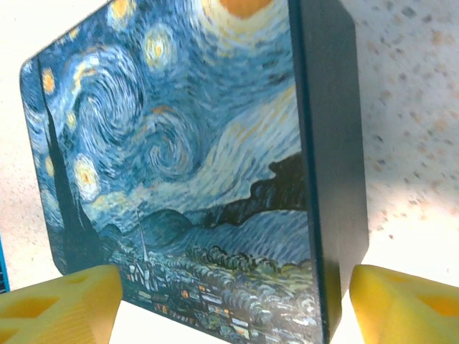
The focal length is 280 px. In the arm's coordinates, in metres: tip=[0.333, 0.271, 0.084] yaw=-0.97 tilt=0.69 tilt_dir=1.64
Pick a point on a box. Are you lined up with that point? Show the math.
Box: pixel (186, 165)
Spot straight below the gripper: (234, 279)
Error right in the picture ≈ -0.017 m
Error up in the picture ≈ 0.037 m
Picture right, in the arm's axes = (cos(yaw), sin(yaw)) = (cos(-0.97), sin(-0.97)) = (0.565, -0.825)
Picture up, in the arm's axes = (-sin(yaw), cos(yaw)) = (0.825, 0.565)
Move = error right * picture right + error up * picture up = -0.017 * (0.565, -0.825) + 0.037 * (0.825, 0.565) = (0.021, 0.035) m
Target = tip + move = (0.333, 0.271) + (0.021, 0.035) = (0.354, 0.306) m
Length of the move = sqrt(0.021^2 + 0.035^2) = 0.041 m
Lined up (within 0.02 m)? 0.041 >= 0.02, so no
